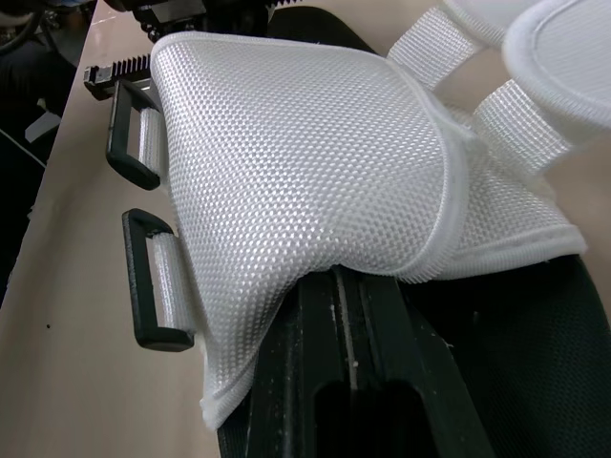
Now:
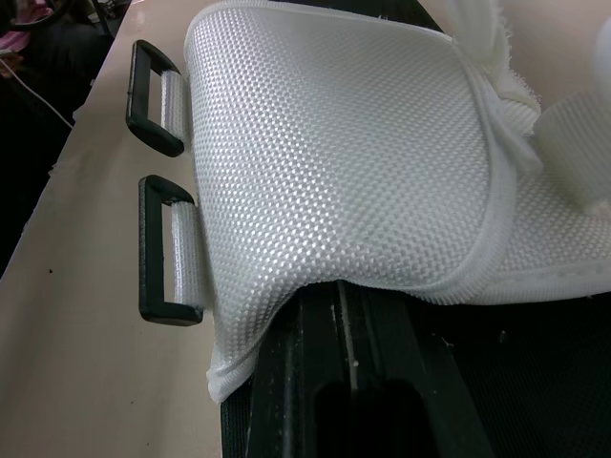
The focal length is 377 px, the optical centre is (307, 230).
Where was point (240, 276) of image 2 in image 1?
moved
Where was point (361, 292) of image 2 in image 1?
on the gripper
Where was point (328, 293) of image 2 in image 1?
on the gripper
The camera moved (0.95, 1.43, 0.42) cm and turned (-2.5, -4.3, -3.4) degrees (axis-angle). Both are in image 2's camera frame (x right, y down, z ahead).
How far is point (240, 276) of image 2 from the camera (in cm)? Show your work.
Same point in image 1: it moved, so can't triangulate
Depth by eye ~ 6.8 cm
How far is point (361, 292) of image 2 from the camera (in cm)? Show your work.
Same point in image 1: it moves with the camera, so can't triangulate
Depth by eye ~ 6.2 cm
